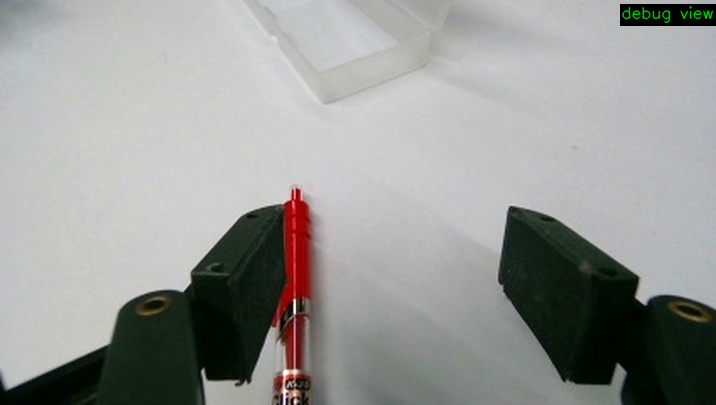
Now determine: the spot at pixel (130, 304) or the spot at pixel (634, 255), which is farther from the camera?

The spot at pixel (634, 255)

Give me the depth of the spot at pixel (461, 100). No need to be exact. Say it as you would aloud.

One hundred ninety-nine millimetres

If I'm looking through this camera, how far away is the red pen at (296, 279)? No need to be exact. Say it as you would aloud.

One hundred thirty-three millimetres

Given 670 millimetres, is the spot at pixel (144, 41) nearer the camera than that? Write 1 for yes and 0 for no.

1

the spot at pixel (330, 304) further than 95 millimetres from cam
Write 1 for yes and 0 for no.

1

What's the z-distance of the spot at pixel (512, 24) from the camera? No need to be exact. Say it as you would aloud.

Two hundred forty millimetres

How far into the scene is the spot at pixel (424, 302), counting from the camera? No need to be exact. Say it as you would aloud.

One hundred thirty-three millimetres

